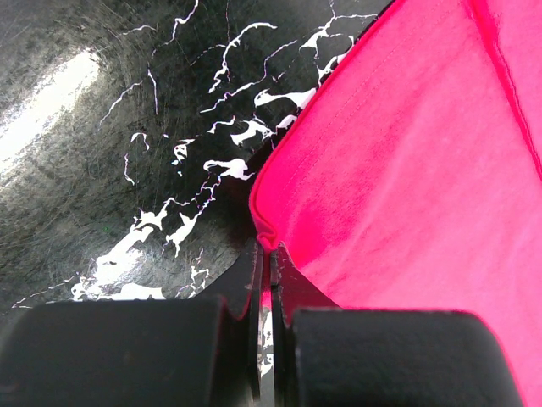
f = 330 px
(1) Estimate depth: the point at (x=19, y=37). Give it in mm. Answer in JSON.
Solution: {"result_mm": 116}
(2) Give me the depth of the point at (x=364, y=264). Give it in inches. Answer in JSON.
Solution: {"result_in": 7}
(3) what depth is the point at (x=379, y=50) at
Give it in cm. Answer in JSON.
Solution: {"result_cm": 16}
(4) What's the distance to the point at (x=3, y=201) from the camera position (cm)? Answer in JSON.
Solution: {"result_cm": 13}
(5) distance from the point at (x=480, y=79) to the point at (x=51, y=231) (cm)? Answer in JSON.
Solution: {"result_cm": 21}
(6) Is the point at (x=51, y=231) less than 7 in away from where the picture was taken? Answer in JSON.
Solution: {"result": true}
